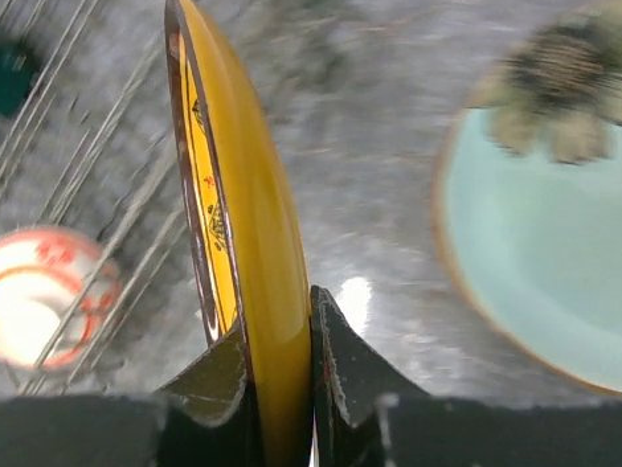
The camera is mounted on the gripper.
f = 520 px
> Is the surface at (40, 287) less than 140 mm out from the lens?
no
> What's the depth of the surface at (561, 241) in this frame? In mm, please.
270 mm
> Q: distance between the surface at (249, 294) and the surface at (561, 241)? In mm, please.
228 mm
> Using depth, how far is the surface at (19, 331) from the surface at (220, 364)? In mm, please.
328 mm
